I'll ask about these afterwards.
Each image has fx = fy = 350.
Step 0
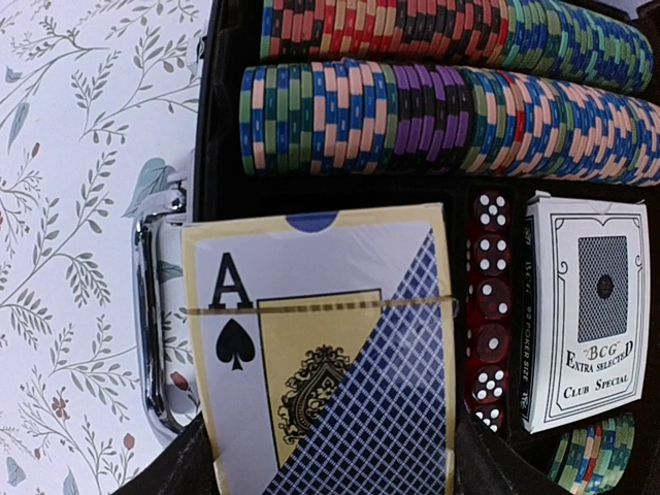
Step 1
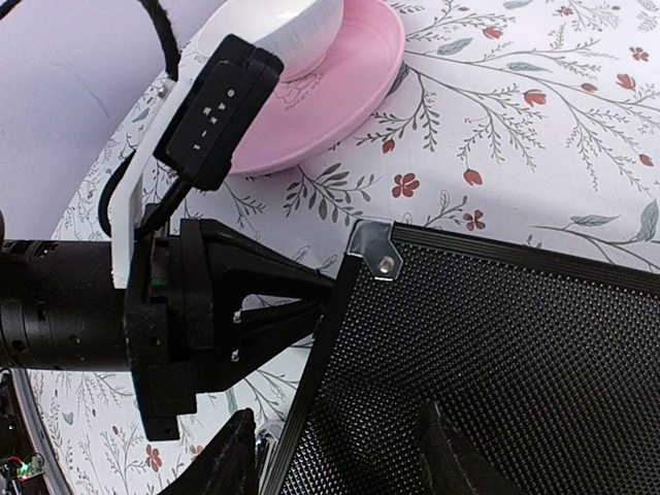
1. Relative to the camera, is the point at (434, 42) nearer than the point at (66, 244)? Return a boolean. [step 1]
false
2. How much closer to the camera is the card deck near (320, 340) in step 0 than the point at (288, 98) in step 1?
0.173 m
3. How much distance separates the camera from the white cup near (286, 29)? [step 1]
0.189 m
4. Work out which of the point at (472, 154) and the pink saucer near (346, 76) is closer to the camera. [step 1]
the point at (472, 154)
